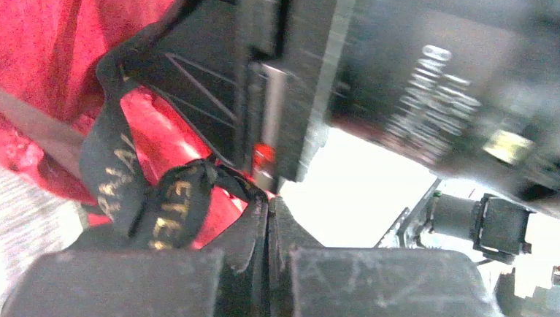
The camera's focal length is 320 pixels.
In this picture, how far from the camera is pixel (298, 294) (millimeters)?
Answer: Looks like 32 millimeters.
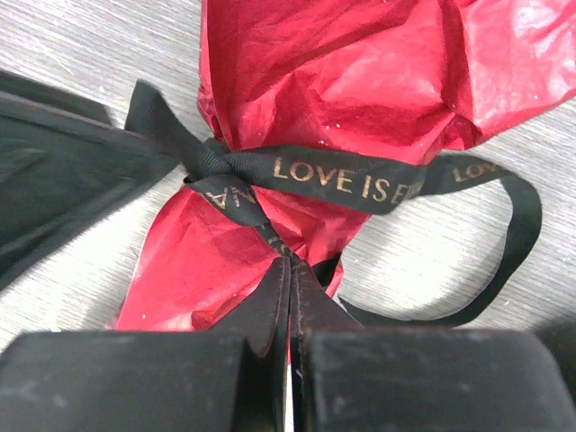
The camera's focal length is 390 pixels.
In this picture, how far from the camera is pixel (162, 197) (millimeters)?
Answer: Looks like 282 millimeters.
